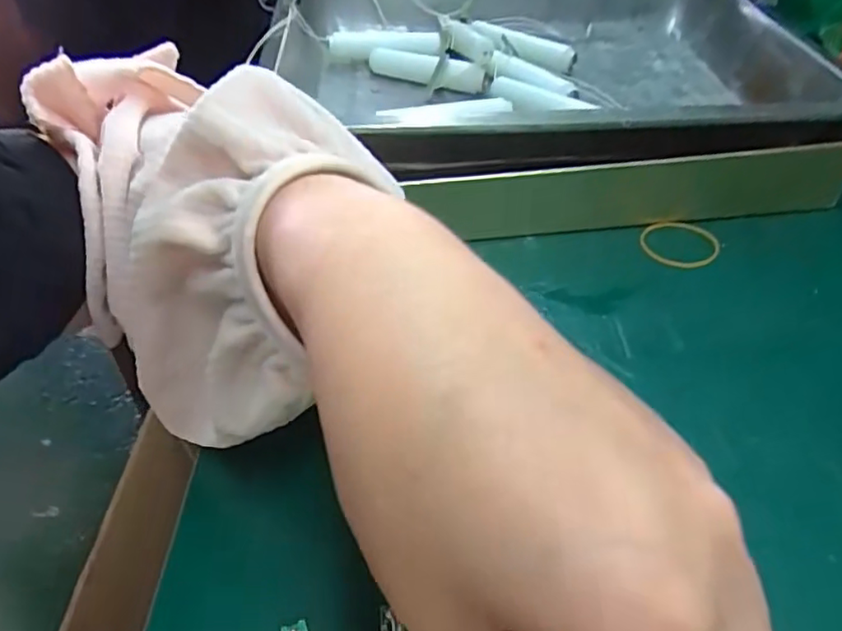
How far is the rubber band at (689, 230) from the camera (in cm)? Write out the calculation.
Edges: (638, 239), (720, 251)
Real span ≈ 4.8 cm
Span in pixels = √((720 − 638)² + (251 − 239)²) = 83 px
Focal length ≈ 580 px
Depth = focal length × real span ÷ span in pixels = 580 × 4.8 ÷ 83 = 33.5 cm
